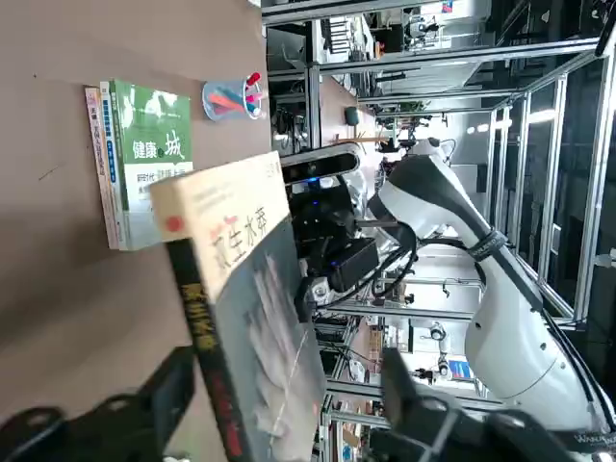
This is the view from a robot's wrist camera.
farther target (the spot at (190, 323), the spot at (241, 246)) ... the spot at (241, 246)
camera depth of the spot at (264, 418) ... 19.8 cm
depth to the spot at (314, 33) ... 170.9 cm
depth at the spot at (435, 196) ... 43.2 cm
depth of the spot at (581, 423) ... 44.1 cm
